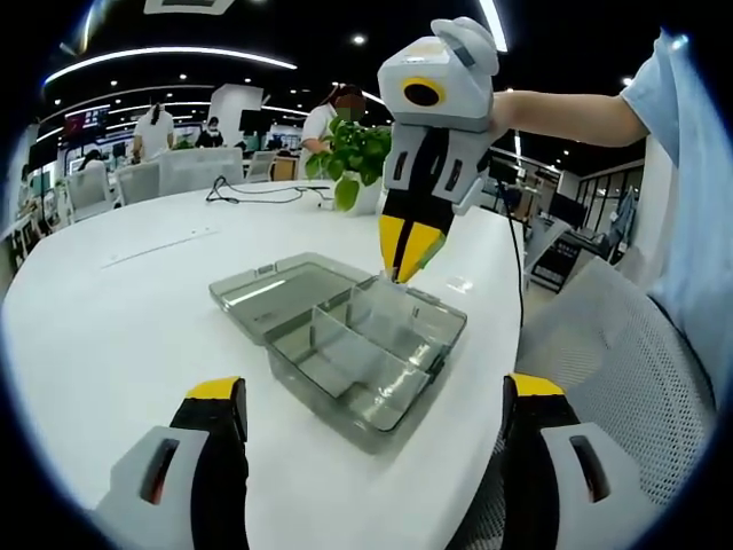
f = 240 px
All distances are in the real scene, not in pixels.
The vector from the spot at column 444, row 282 to the spot at column 266, row 468 has a length of 0.373 m.
Measured point to point, the spot at column 306, row 346 and the spot at column 534, row 189 are 5.708 m apart.
The spot at column 335, row 132 lies at roughly 0.655 m from the camera.
The scene depth at the spot at column 266, row 468 is 0.110 m.
From the lens, the spot at column 444, row 282 is about 0.406 m away.
The spot at column 306, row 346 and the spot at column 452, row 172 differ in depth, and the closer of them is the spot at column 452, row 172.
From the look of it, the spot at column 483, row 322 is 0.314 m from the camera.
